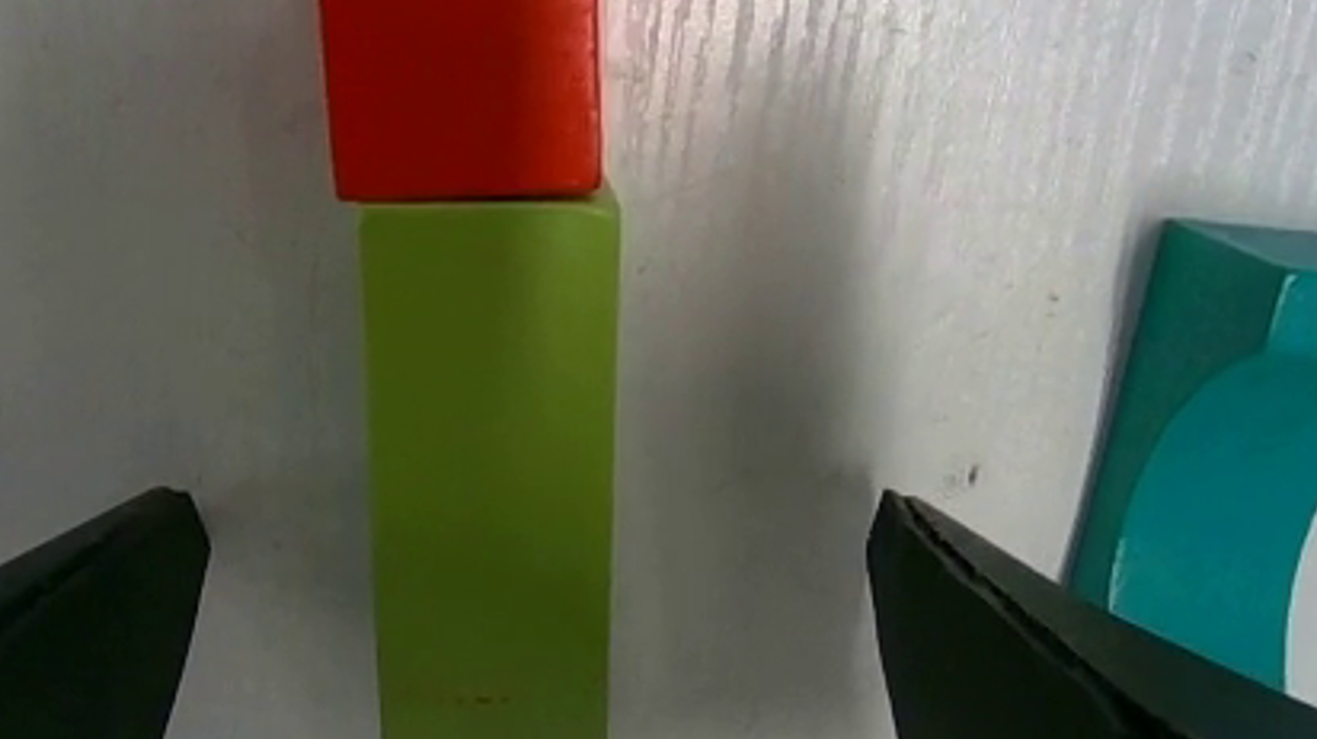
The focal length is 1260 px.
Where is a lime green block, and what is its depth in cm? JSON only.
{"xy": [490, 295], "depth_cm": 11.9}
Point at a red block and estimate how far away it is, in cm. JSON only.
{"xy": [461, 23], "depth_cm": 11.1}
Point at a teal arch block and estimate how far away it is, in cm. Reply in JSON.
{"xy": [1283, 343], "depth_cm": 12.8}
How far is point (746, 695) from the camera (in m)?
0.165
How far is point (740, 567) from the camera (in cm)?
15.8
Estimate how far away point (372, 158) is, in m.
0.115
